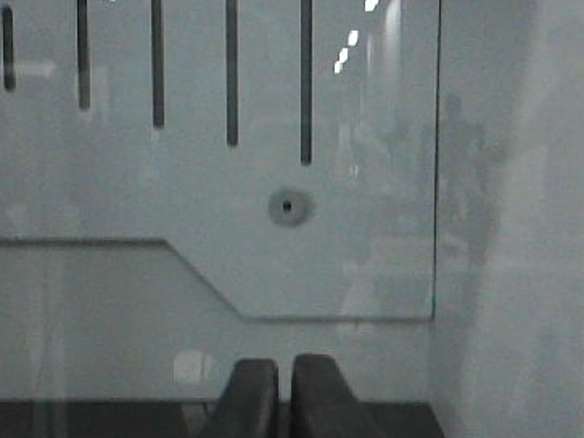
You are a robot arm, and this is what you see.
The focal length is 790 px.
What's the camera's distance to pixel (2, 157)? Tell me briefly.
Pixel (2, 157) sits about 89.5 centimetres away.

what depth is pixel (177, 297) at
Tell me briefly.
About 92.5 centimetres.

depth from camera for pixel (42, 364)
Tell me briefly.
Approximately 89.2 centimetres.

